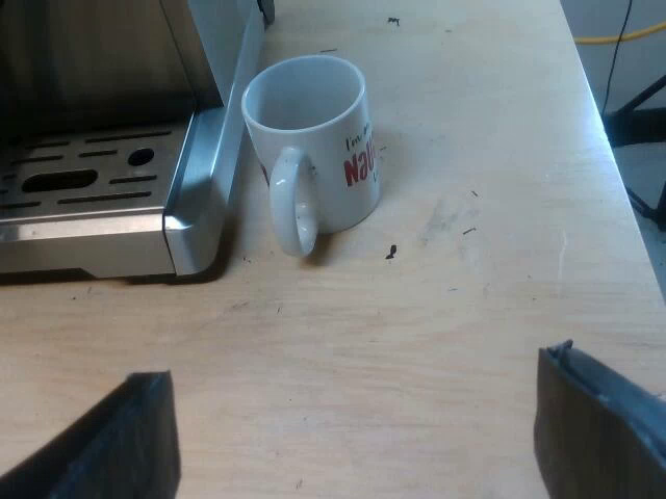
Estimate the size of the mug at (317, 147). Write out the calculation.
Physical span ~ 12.3 cm
Endpoints: (293, 58), (339, 229)
Apparent span = sqrt((339 - 293)**2 + (229 - 58)**2) = 177 px
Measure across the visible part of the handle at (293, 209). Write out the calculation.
Physical span ~ 7.0 cm
Endpoints: (287, 147), (298, 256)
Apparent span = sqrt((298 - 287)**2 + (256 - 147)**2) = 110 px
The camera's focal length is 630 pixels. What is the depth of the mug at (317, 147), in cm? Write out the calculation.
Depth = focal length * physical span / apparent span = 630 * 12.3 / 177 = 43.8 cm
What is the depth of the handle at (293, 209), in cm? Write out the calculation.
Depth = focal length * physical span / apparent span = 630 * 7.0 / 110 = 40.1 cm
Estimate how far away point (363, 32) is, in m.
0.63
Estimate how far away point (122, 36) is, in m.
0.45
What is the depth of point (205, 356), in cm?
40.7
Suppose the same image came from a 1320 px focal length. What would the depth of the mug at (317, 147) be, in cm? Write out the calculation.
Depth = focal length * physical span / apparent span = 1320 * 12.3 / 177 = 91.7 cm
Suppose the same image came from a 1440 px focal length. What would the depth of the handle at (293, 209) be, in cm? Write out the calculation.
Depth = focal length * physical span / apparent span = 1440 * 7.0 / 110 = 91.6 cm
